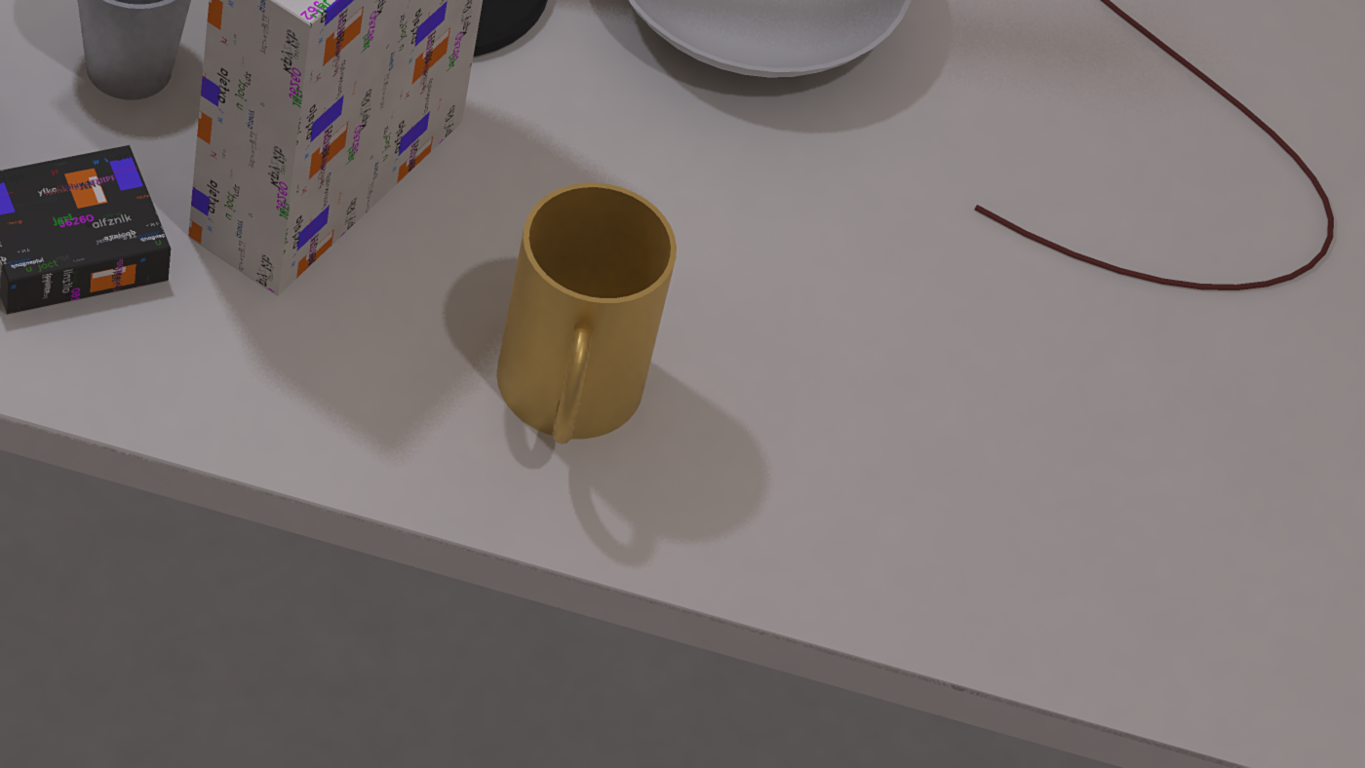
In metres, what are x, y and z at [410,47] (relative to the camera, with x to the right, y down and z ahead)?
(-0.140, -0.174, 2.051)

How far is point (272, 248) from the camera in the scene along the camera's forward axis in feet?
6.767

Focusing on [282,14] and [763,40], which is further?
[763,40]

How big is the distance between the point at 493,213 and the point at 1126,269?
0.350m

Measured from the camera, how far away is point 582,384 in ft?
6.486

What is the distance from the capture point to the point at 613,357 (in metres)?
2.011

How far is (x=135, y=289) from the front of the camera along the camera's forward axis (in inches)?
81.75

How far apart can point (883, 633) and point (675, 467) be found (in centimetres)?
14.2

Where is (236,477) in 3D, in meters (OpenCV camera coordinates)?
(-0.226, 0.047, 2.014)

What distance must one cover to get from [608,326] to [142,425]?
9.70 inches

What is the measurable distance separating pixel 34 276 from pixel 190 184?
123 millimetres

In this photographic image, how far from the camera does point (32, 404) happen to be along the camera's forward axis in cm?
202.2

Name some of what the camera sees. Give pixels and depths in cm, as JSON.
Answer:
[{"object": "mug", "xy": [572, 336], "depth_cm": 198.0}]

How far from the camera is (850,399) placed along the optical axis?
6.909 ft

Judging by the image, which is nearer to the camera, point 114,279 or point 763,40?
point 114,279

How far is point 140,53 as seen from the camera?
2.117 m

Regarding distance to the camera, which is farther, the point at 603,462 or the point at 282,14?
the point at 603,462

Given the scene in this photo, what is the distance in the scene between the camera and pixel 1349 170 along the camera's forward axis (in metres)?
2.262
